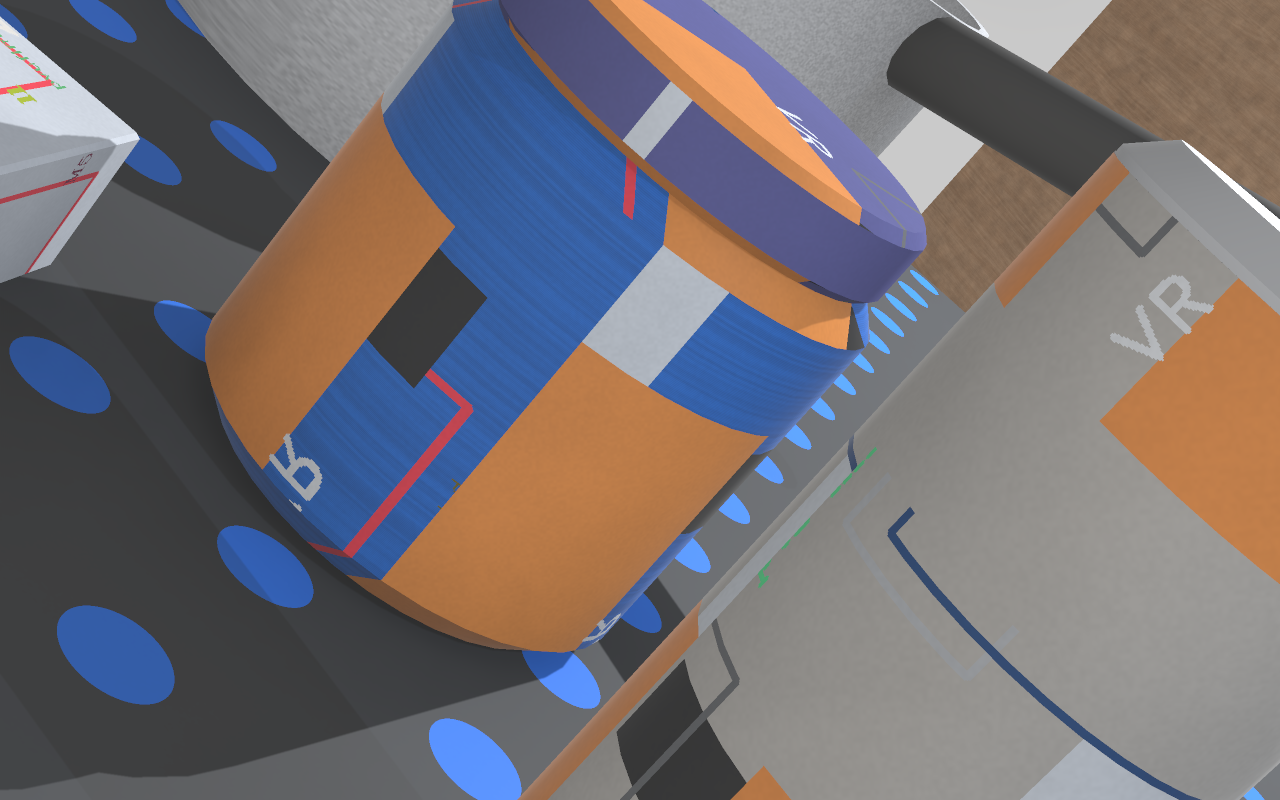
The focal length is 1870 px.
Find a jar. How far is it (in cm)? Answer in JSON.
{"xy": [553, 310], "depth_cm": 27.2}
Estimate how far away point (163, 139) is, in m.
0.382
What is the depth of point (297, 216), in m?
0.303
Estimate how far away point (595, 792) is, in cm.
19.4
